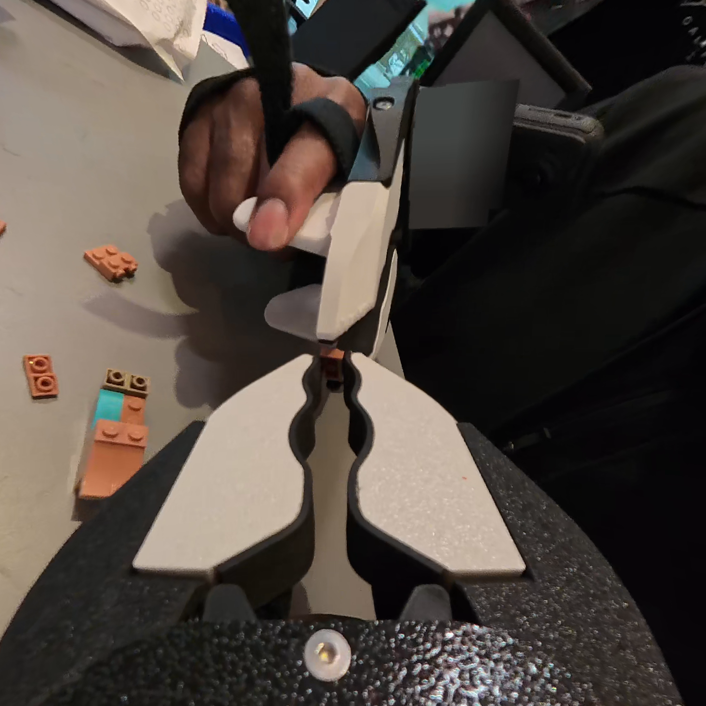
the small orange-brown brick at (331, 369)-the grey table at (20, 129) closer to camera ... the small orange-brown brick
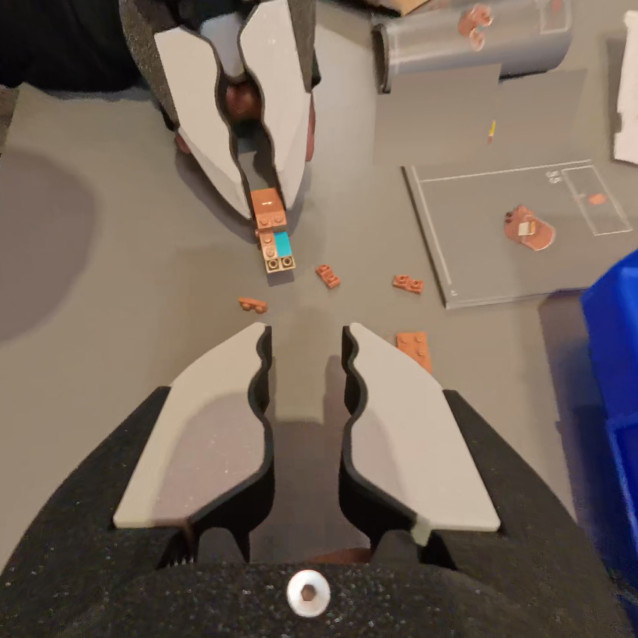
the spot at pixel (40, 513)-the assembly at (272, 229) closer to camera ... the spot at pixel (40, 513)
